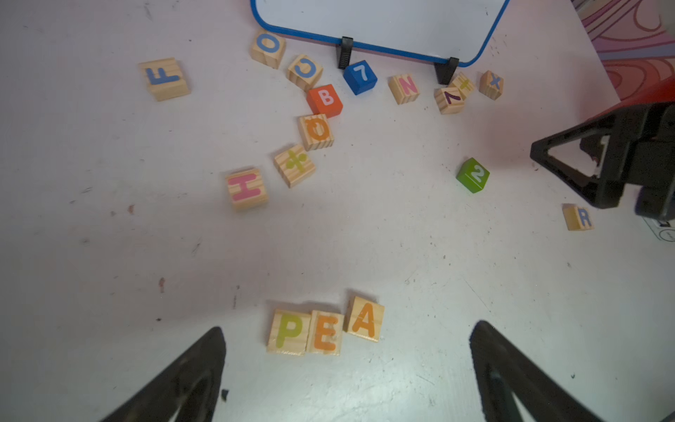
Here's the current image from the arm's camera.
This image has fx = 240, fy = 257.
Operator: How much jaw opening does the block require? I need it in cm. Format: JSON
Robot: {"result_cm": 3}
